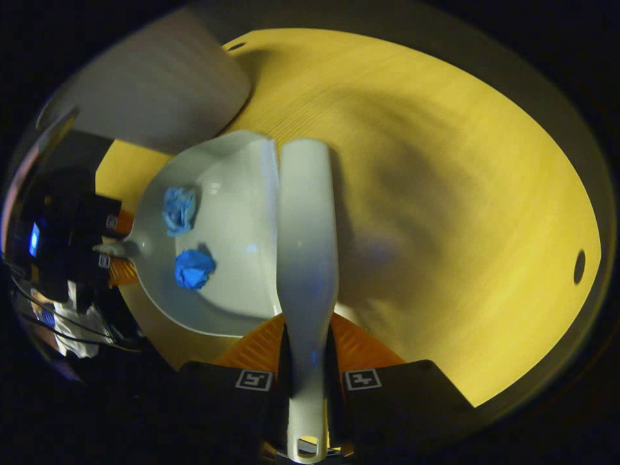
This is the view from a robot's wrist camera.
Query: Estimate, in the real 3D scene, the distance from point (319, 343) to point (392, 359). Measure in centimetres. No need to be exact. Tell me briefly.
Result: Point (319, 343) and point (392, 359) are 4cm apart.
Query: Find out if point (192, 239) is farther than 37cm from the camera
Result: No
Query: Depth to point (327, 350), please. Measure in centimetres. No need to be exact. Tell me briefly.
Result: The z-distance from the camera to point (327, 350) is 9cm.
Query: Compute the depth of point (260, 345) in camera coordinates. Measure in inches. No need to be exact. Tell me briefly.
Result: Relative to the camera, point (260, 345) sits at a depth of 4in.
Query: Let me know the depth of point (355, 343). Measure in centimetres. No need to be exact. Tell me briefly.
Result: Seen from the camera, point (355, 343) lies at a depth of 9cm.
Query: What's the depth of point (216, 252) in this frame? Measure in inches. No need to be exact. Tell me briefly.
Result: The camera is separated from point (216, 252) by 8in.
